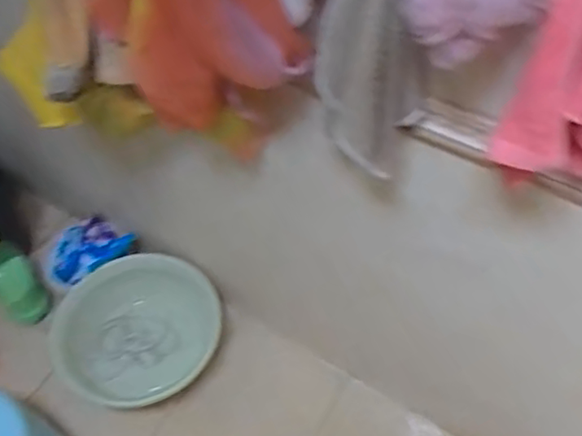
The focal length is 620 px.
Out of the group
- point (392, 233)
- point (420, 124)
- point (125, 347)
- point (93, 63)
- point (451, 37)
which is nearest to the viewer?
point (451, 37)

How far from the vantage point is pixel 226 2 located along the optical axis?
0.743 meters

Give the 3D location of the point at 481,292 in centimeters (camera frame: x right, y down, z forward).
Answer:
(32.6, 12.7, 107.2)

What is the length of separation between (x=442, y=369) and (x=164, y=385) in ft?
1.987

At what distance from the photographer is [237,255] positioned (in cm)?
138.8

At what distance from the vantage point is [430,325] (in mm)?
1213

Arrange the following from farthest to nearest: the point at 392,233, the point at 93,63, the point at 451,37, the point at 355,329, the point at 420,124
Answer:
1. the point at 355,329
2. the point at 392,233
3. the point at 93,63
4. the point at 420,124
5. the point at 451,37

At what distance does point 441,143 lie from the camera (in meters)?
0.756

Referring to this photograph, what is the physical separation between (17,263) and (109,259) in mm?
200

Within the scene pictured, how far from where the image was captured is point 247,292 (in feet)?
4.659

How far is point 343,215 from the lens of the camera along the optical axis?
1107mm

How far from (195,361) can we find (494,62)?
1.037m

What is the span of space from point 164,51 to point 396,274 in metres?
0.610

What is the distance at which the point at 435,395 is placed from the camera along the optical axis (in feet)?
4.206

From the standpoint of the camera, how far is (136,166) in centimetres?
141.8

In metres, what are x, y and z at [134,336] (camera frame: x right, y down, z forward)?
(-0.376, 0.285, 1.496)

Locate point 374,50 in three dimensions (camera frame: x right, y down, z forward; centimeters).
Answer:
(8.6, -17.1, 63.8)

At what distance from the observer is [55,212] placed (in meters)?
1.781

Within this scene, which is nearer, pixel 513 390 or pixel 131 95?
pixel 131 95

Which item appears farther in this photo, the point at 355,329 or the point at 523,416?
the point at 355,329

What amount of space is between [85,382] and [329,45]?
1051 millimetres

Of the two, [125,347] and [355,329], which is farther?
[125,347]

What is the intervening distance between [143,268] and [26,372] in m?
0.369
